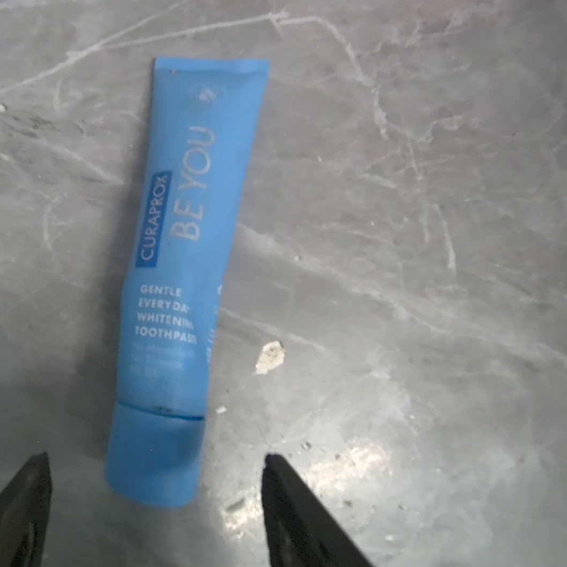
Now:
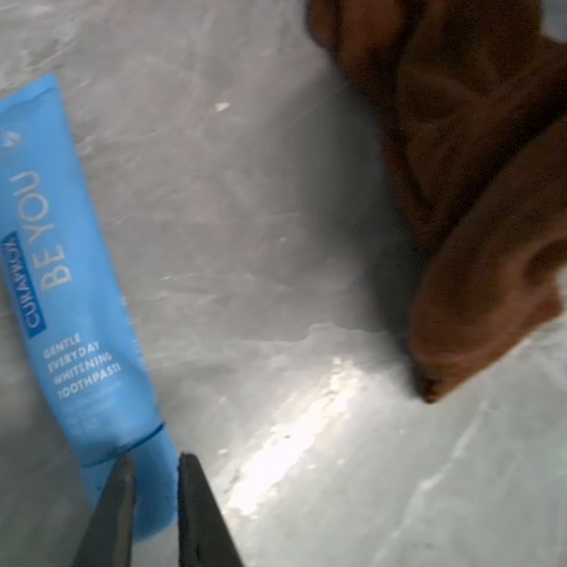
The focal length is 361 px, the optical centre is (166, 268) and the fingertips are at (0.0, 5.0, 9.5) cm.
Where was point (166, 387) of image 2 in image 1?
[476, 357]
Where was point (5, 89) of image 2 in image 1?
[395, 45]
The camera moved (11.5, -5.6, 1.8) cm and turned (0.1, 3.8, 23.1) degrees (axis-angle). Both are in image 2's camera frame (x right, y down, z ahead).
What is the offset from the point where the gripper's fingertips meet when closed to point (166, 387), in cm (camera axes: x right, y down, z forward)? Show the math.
Same point in image 1: (476, 357)
Lens distortion: small
Without the rotation = (476, 357) rotated by (-0.1, -3.8, -23.1) degrees = (446, 236)
Parallax in x = 446 - 166 = 280 px
Pixels from centre = 446 - 166 = 280 px
Depth = (focal length * move right - pixels from centre * move ahead) / parallax = (361 * 11.5 - 280 * 1.8) / 280 = (4151.5 - 504) / 280 = 3647.5 / 280 = 13.0 cm
Right of the camera: about 0.0 cm
Down from the camera: about 4.0 cm
Offset = (right, down, depth) - fingertips = (0.0, 4.0, 13.0) - (0.0, 5.0, 9.5) = (0.0, -1.0, 3.5) cm
Between the fingers? no
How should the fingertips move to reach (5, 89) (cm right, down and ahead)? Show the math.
Same point in image 1: (395, 45)
Lens distortion: small
Without the rotation = (395, 45) rotated by (-0.1, -3.8, -23.1) degrees = (262, -13)
Parallax in x = 262 - 5 = 257 px
Pixels from centre = 262 - 166 = 96 px
Depth = (focal length * move right - pixels from centre * move ahead) / parallax = (361 * 11.5 - 96 * 1.8) / 257 = (4151.5 - 172.8) / 257 = 3978.7 / 257 = 15.5 cm
Right of the camera: about -6.9 cm
Down from the camera: about -7.2 cm
Offset = (right, down, depth) - fingertips = (-6.9, -7.2, 15.5) - (0.0, 5.0, 9.5) = (-6.9, -12.2, 6.0) cm
Between the fingers? no
